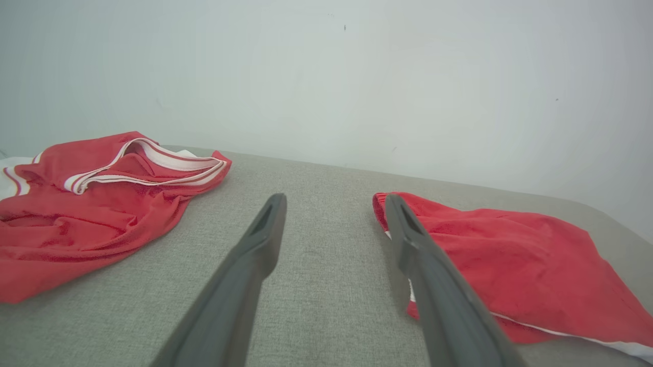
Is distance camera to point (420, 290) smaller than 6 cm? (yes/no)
No
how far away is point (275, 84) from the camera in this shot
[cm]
57.9 cm
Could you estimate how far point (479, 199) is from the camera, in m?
0.450 m
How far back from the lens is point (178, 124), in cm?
61.4 cm
